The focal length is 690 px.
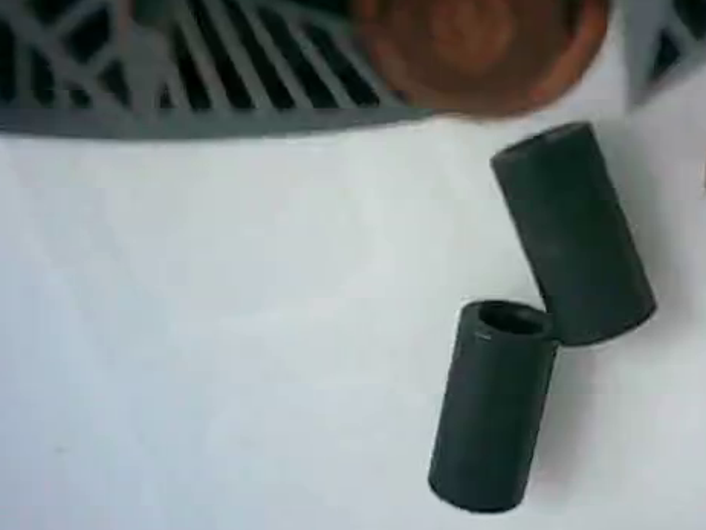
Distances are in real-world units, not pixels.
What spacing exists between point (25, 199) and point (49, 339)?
54 millimetres

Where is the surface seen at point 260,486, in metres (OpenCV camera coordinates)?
(-0.031, 0.075, 0.239)

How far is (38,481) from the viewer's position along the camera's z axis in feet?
0.75

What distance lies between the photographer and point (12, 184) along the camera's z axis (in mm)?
259

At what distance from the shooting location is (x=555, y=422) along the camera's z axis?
26.0 cm

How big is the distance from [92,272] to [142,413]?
54mm

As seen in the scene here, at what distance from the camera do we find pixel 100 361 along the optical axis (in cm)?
24.5

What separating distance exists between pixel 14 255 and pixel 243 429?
10.2 centimetres

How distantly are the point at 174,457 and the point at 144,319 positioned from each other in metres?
0.05

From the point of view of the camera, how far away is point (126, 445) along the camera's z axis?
237 mm

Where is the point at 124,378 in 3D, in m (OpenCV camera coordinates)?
(-0.078, 0.039, 0.244)

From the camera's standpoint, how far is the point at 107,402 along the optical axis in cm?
24.1

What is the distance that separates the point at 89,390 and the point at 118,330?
0.071 feet

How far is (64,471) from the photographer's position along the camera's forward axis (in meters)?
0.23

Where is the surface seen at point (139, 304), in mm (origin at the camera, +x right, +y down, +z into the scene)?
(-76, 14, 252)

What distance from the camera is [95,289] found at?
25.2 cm

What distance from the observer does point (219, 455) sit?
0.788 ft
